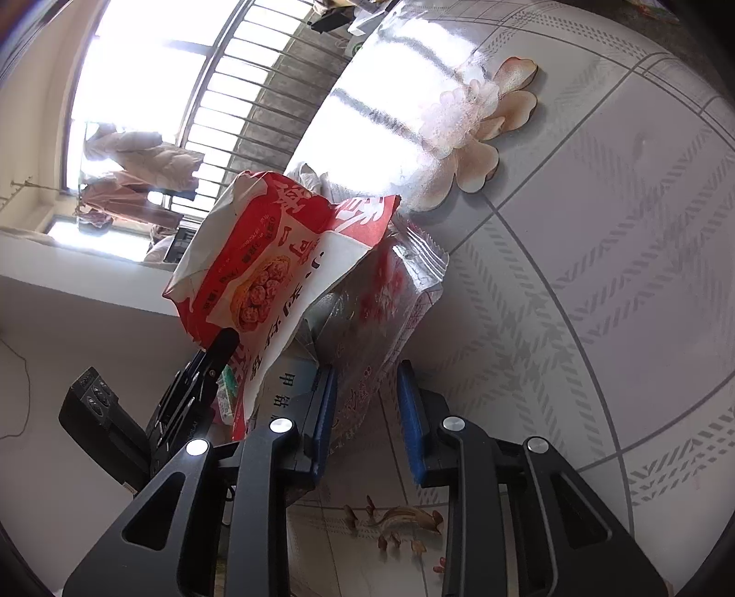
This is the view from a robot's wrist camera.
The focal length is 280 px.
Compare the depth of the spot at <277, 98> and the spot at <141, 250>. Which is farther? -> The spot at <141, 250>.
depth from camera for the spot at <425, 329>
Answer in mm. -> 128 millimetres.
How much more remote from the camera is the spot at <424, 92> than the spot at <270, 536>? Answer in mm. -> 110 millimetres.
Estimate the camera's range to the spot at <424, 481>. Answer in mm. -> 67 millimetres.
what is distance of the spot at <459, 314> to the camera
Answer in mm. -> 113 millimetres.
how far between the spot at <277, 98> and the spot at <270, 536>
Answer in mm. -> 2360 millimetres.
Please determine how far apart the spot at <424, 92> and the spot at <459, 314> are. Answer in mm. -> 154 millimetres.
